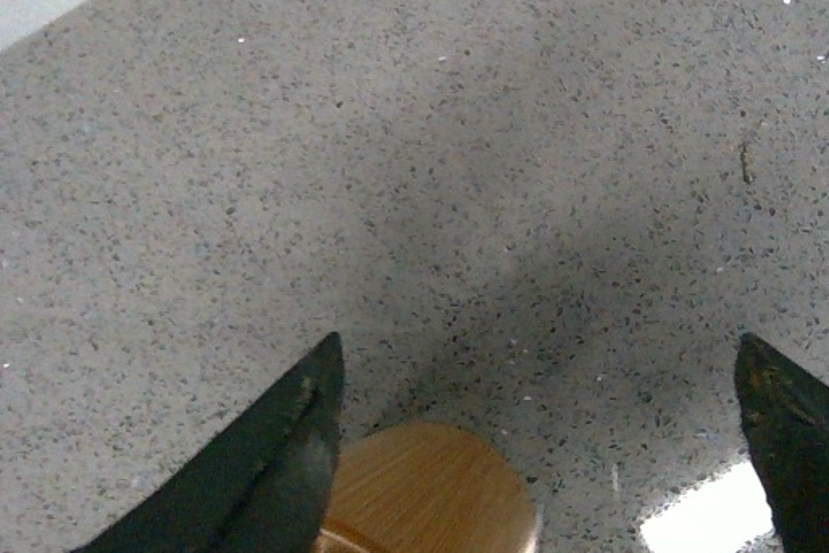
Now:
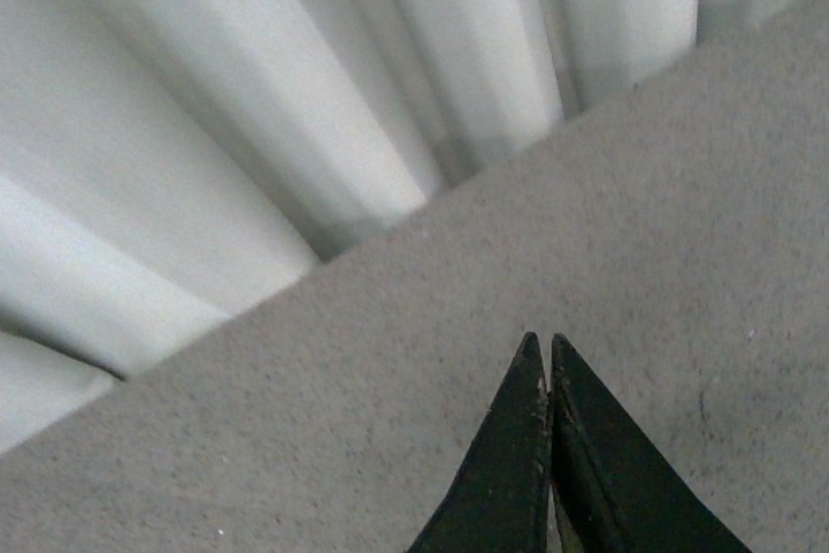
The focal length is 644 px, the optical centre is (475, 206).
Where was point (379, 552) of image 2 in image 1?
[253, 385]
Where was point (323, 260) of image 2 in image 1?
out of view
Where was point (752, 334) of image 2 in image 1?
[822, 57]
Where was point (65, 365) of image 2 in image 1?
out of view
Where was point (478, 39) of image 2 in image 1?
out of view
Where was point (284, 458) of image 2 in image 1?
[98, 257]
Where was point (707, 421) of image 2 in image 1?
[750, 184]
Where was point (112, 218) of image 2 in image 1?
out of view
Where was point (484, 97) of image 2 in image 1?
out of view
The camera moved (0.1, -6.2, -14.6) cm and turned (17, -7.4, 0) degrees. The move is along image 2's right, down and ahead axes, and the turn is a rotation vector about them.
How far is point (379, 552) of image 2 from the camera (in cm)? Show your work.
Same point in image 1: (253, 385)
Lens distortion: small
Corrected for the turn = (253, 385) rotated by (-17, 7.4, 0) degrees = (319, 605)
Disparity in x = 319 - 379 = -60 px
Pixels from centre = 319 - 475 = -156 px
Depth = (focal length × move right - pixels from centre × move ahead) / disparity = (644 × 0.1 - (-156) × (-14.6)) / (-60) = (64.4 - 2277.6) / (-60) = -2213.2 / (-60) = 36.9 cm
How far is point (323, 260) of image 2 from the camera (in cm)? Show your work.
Same point in image 1: out of view, so can't triangulate
Estimated depth ≈ 50.5 cm
